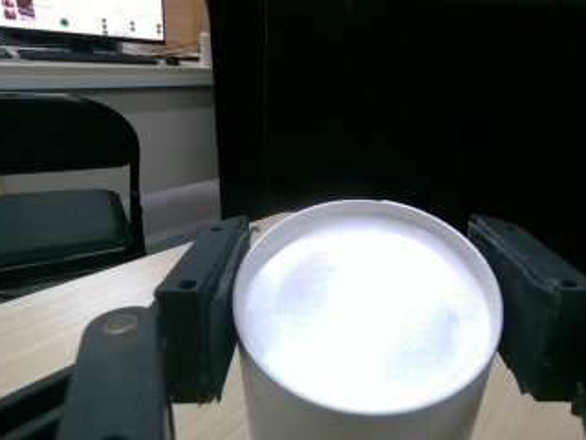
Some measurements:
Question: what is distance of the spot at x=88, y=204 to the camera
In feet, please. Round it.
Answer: about 4 ft

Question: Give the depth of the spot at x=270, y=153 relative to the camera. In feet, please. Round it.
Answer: about 5 ft

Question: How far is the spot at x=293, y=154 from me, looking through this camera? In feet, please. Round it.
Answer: about 5 ft

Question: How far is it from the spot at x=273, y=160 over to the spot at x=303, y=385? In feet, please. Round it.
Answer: about 5 ft

